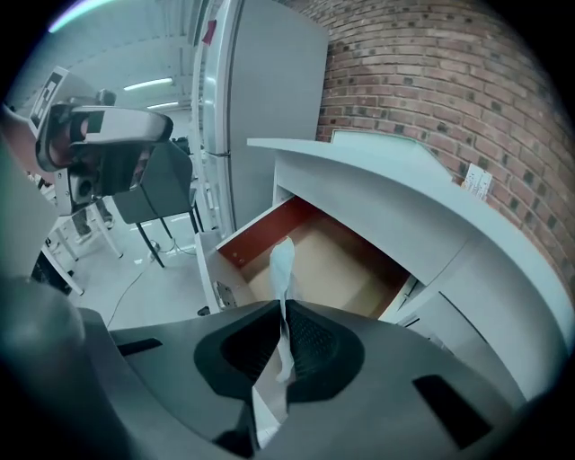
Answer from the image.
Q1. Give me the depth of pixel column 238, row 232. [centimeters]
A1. 27.5 cm.

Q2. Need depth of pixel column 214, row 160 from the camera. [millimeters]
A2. 509 mm.

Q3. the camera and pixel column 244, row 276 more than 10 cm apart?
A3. Yes.

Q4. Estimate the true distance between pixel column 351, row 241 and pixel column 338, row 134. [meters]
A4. 0.230 m.

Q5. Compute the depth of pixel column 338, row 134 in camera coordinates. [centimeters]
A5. 20.4 cm.

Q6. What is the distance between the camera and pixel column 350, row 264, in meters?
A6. 0.277 m.

